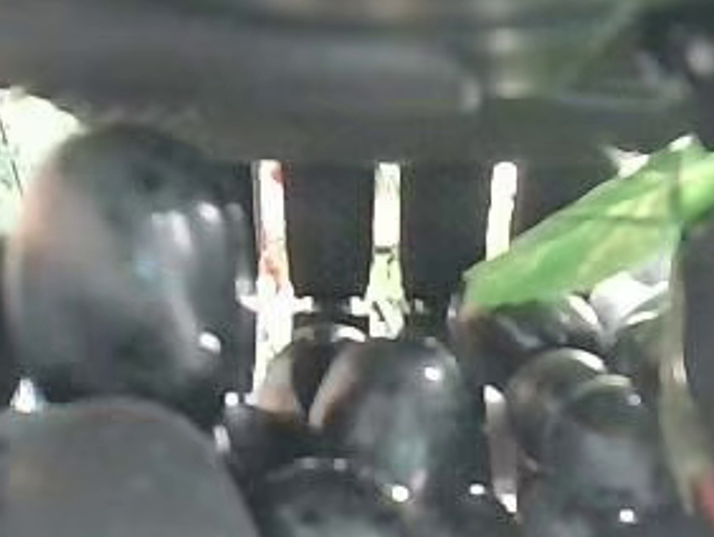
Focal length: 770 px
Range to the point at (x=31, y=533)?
Roughly 2.4 in
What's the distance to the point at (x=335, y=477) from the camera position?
Roughly 3.0 in
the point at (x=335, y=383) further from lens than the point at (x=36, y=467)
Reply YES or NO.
YES
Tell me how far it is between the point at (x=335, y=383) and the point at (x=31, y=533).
Roughly 1.4 in
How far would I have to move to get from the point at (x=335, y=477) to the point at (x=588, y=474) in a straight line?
Roughly 1.1 in
